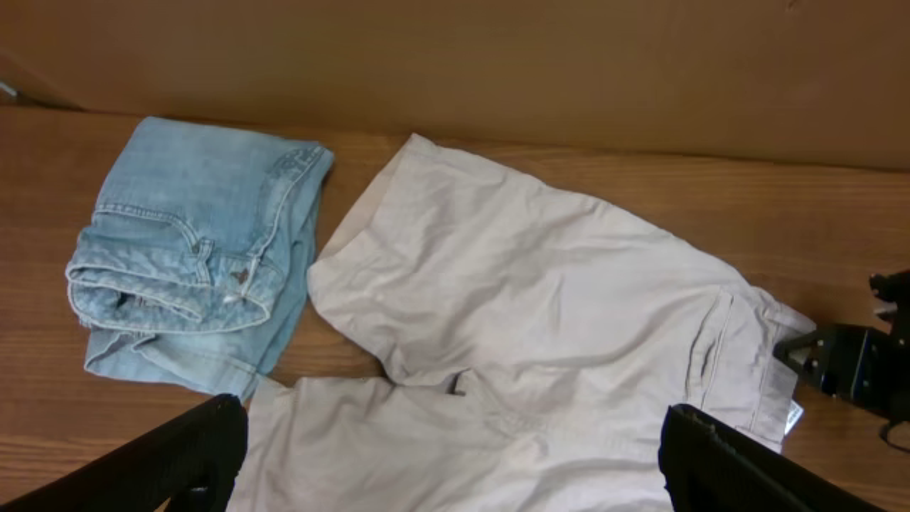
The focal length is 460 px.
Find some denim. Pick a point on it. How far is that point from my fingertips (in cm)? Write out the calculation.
Where the fingertips would meet: at (452, 420), depth ≈ 9.5 cm
Denim: at (191, 262), depth ≈ 48.3 cm
Ahead = object depth − fingertip depth = 48.3 − 9.5 = 38.8 cm
Right of the fingertips ≈ -27.9 cm
Down from the fingertips ≈ -2.8 cm
Distance = √(ahead² + right² + down²) = √(38.8² + (-27.9)² + (-2.8)²) = 47.9 cm
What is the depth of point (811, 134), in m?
0.542
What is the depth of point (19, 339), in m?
0.478
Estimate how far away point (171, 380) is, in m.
0.452
